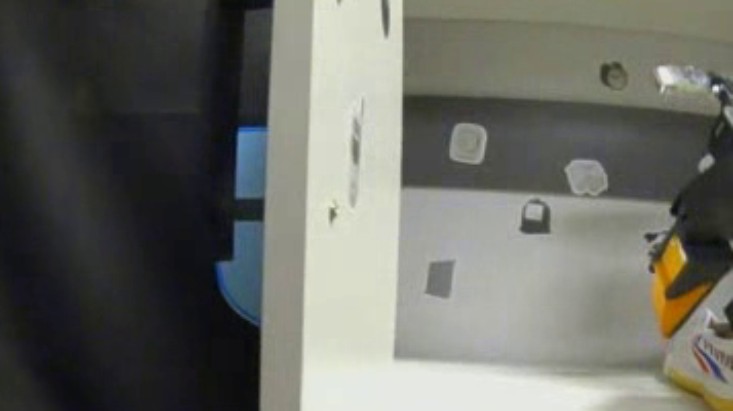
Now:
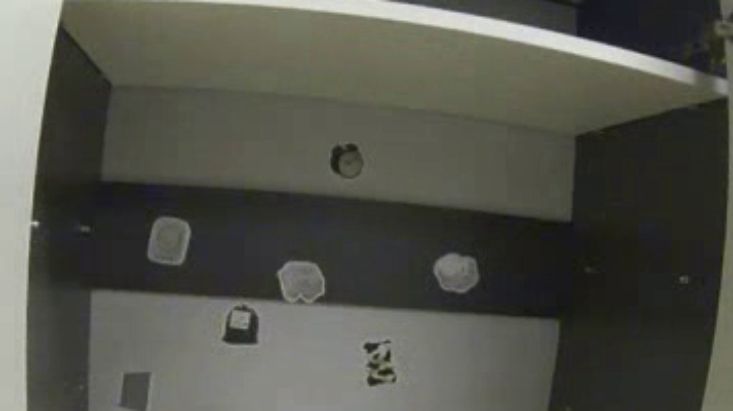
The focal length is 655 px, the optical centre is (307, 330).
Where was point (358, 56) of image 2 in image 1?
out of view
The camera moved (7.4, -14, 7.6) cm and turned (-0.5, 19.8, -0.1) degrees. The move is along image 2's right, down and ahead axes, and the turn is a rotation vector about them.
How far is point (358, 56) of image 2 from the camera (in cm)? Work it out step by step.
In image 1: out of view, so can't triangulate
Depth by eye ~ 47.9 cm
